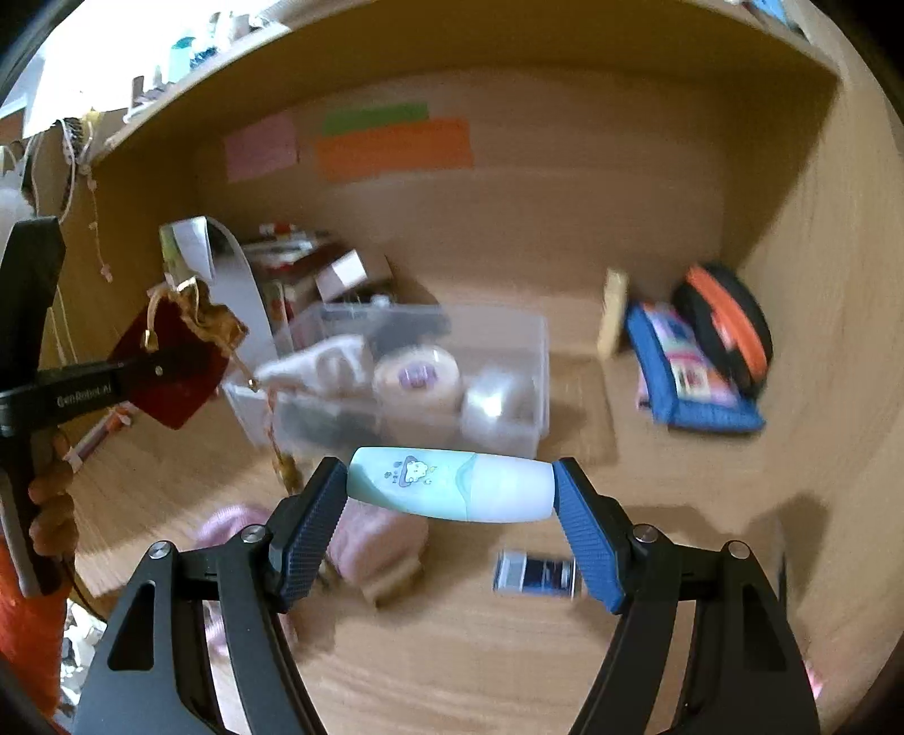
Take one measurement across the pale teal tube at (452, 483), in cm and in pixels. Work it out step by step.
Actual span ≈ 2.3 cm
Opposite edges: (449, 520), (455, 451)
Span in pixels = sqrt((455 - 449)^2 + (520 - 451)^2) = 69 px
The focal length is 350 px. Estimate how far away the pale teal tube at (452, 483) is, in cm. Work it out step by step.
Distance = focal length * actual span / span in pixels = 350 * 2.3 / 69 = 11.7 cm
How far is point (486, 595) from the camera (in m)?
0.18
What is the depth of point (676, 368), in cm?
25.4
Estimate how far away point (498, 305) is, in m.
0.44
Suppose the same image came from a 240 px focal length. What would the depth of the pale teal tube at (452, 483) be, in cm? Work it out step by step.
Distance = focal length * actual span / span in pixels = 240 * 2.3 / 69 = 8.0 cm
